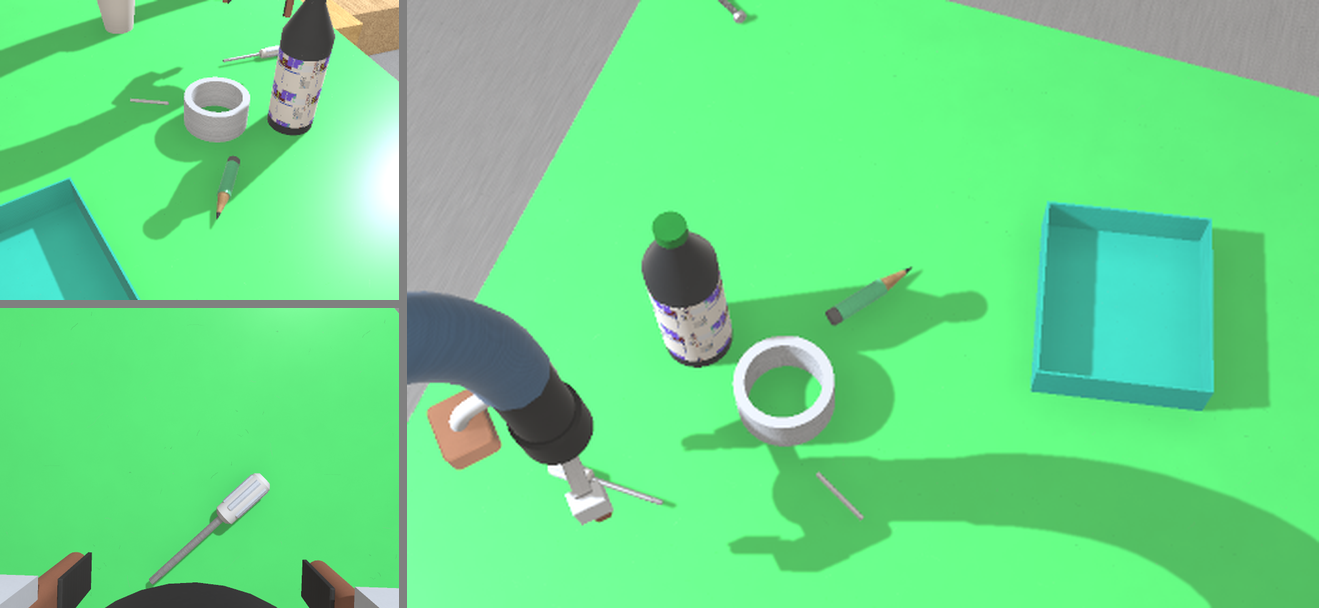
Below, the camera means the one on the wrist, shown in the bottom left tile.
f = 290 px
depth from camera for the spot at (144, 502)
around 0.228 meters
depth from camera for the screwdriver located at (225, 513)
around 0.210 meters
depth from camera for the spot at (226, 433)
around 0.223 meters
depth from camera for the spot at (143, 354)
around 0.220 meters
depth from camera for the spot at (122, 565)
around 0.232 meters
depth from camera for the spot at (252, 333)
around 0.217 meters
